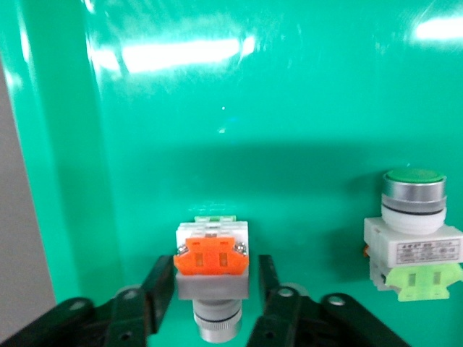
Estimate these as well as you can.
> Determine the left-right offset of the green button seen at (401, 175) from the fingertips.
It comes to 96 millimeters right.
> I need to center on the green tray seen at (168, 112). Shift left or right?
It's left for the green tray seen at (168, 112).
